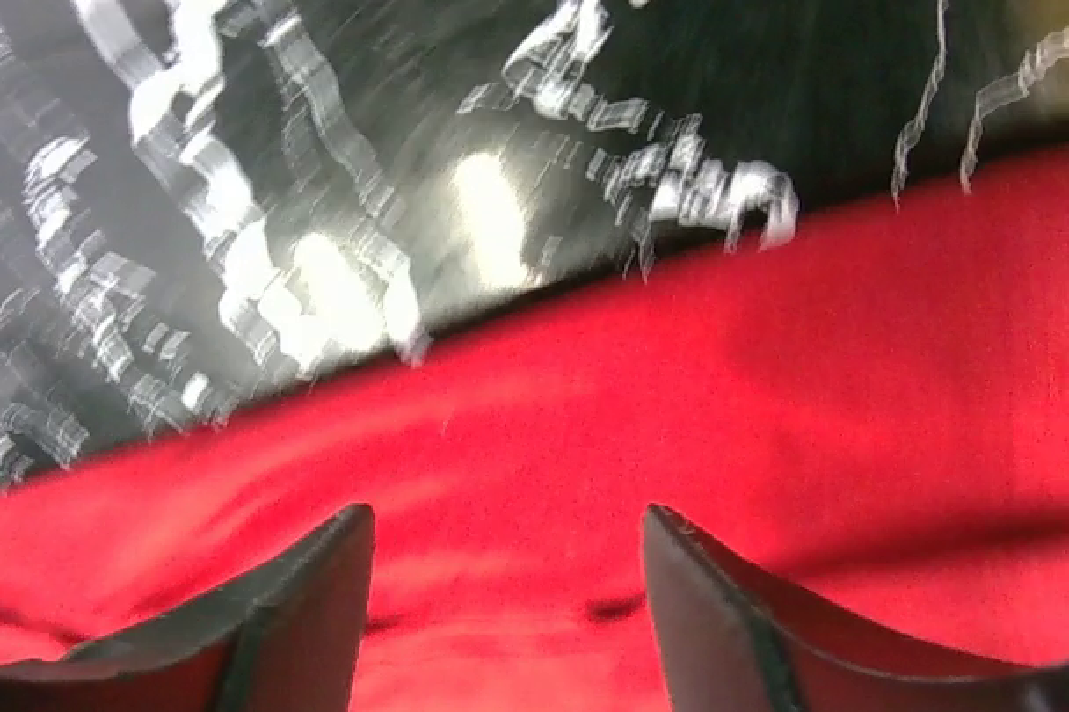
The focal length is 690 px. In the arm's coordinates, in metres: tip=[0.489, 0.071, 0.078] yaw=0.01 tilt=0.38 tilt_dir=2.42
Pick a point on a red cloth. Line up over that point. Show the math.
Red cloth: pixel (841, 396)
Going straight down, the gripper lands at: (566, 381)
Error right in the picture ≈ 0.071 m
Error up in the picture ≈ 0.007 m (measured parallel to the ground, though from here the point appears below the landing spot)
Picture right, in the arm's axes = (cos(yaw), sin(yaw)) = (cos(0.01), sin(0.01)) = (1.000, 0.010)
Picture up, in the arm's axes = (-sin(yaw), cos(yaw)) = (-0.010, 1.000)
Move = error right × picture right + error up × picture up = 0.071 × (1.000, 0.010) + 0.007 × (-0.010, 1.000) = (0.071, 0.008) m
Goal = tip + move = (0.489, 0.071) + (0.071, 0.008) = (0.560, 0.079) m
Length of the move = √(0.071² + 0.008²) = 0.071 m
Lined up already (within 0.02 m)? 0.071 ≥ 0.02, so no
